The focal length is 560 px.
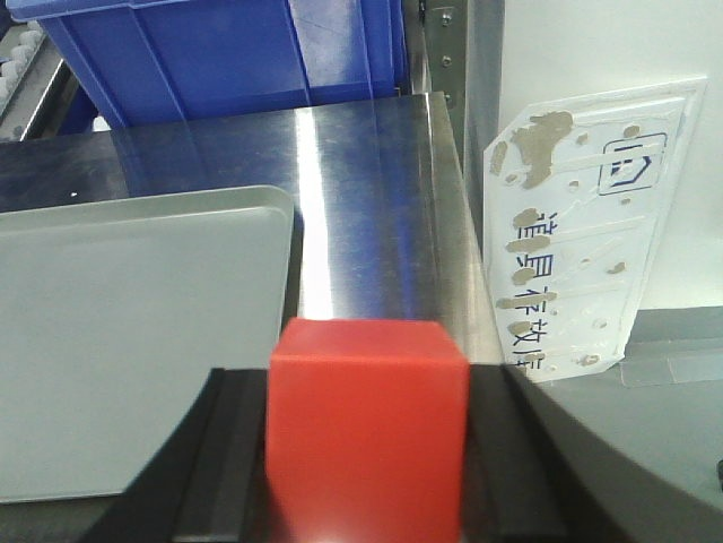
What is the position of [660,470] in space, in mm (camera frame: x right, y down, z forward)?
(548, 401, 1043)

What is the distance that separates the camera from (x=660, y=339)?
1.142 m

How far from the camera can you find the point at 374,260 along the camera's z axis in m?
0.396

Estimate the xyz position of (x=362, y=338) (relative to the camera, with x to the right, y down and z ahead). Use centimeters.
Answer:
(0.0, 1.6, 10.7)

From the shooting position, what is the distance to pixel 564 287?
982mm

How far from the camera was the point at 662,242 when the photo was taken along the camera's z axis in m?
0.948

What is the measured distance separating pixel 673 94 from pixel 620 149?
0.317 ft

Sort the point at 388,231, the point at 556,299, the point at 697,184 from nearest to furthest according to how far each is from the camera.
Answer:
the point at 388,231 < the point at 697,184 < the point at 556,299

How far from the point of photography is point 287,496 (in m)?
0.095

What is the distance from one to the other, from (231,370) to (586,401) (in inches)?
46.26

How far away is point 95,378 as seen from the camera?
351 mm

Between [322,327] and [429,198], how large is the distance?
0.335 m

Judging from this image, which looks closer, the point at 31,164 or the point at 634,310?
the point at 31,164

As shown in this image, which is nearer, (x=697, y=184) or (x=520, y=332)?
(x=697, y=184)

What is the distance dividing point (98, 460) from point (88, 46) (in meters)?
0.392

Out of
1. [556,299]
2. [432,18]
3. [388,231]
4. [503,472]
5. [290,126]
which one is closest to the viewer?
[503,472]

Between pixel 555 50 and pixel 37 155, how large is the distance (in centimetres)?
62.3

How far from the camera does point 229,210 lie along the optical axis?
1.481 ft

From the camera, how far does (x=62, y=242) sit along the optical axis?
0.448 metres

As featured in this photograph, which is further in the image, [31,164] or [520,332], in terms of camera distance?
[520,332]

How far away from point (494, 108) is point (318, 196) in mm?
425

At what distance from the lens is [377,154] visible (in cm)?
48.8

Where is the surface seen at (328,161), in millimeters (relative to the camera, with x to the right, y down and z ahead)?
(-31, -81, 491)
